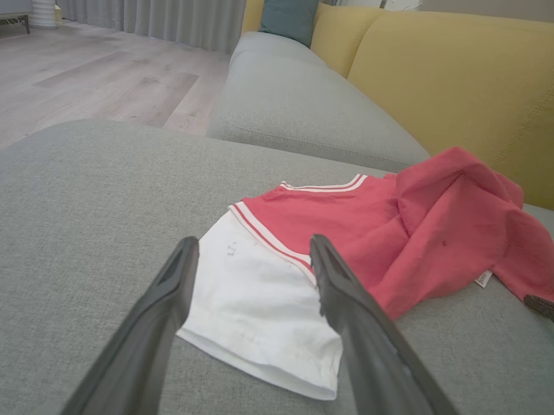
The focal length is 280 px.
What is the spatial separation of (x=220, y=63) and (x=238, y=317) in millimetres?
3043

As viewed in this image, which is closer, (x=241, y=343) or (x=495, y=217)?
(x=241, y=343)

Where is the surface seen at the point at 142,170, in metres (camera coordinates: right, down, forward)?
(-0.148, -0.041, 0.300)

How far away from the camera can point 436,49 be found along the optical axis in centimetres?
88.0

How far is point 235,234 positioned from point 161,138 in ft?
0.743

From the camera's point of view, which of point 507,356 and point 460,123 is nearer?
point 507,356

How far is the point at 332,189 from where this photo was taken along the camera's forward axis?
34.3cm

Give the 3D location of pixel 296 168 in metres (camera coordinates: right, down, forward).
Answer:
(0.026, -0.054, 0.394)

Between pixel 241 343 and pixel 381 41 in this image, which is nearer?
pixel 241 343

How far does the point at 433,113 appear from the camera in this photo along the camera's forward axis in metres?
0.829

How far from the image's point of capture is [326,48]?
6.498 ft

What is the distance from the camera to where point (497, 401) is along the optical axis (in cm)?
18.9

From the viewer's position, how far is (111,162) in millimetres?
302

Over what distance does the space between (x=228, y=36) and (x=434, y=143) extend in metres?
3.226

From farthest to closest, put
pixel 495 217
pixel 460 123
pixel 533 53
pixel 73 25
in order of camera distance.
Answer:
1. pixel 73 25
2. pixel 460 123
3. pixel 533 53
4. pixel 495 217

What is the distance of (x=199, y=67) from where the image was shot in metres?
2.448

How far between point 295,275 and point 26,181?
0.271m

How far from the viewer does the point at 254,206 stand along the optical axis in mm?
276

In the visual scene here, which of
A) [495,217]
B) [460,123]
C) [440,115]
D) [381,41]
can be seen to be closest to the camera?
[495,217]

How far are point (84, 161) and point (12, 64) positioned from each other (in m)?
1.964

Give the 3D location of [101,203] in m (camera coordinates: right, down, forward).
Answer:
(-0.160, -0.004, 0.243)

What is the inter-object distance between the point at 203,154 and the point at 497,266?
13.77 inches

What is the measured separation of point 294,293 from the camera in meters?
0.203
